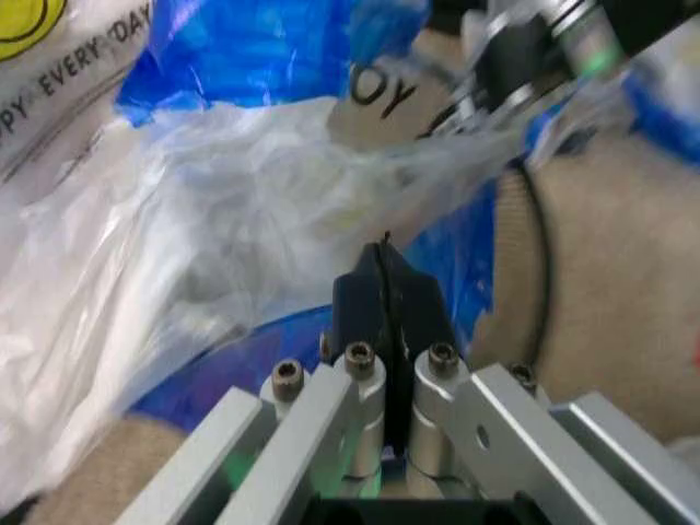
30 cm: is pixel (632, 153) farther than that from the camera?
yep
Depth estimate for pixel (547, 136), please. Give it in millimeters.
The camera is 572 mm from pixel (547, 136).
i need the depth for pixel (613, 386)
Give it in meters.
The camera is 0.460 m from pixel (613, 386).
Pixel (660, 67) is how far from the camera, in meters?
The depth is 0.492 m.
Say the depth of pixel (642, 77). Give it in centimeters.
Roughly 50.8 cm.
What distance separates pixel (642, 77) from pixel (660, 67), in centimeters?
Best guess: 1.9 cm.
